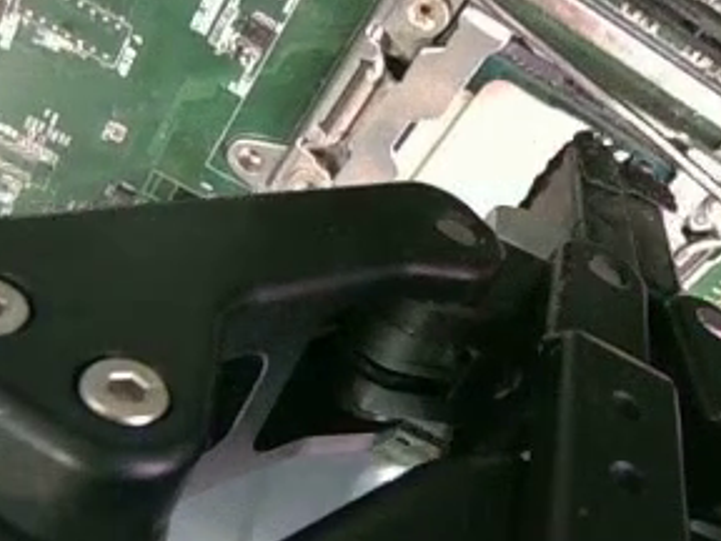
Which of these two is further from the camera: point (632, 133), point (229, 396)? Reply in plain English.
Point (632, 133) is deeper.
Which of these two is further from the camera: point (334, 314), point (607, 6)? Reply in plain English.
Point (607, 6) is deeper.
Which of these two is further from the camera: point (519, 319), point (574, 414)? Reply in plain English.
Point (519, 319) is deeper.
